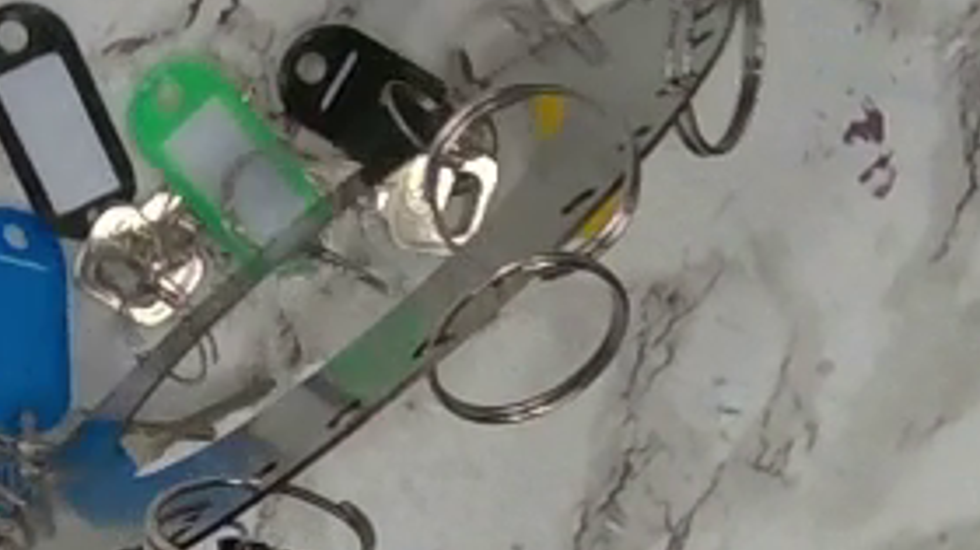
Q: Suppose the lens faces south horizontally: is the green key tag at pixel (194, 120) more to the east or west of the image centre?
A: east
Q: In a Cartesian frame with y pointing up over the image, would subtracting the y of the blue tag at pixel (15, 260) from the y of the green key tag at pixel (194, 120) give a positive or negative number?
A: positive
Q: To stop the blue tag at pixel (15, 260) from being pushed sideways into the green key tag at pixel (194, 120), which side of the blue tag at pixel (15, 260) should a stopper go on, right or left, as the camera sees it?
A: right
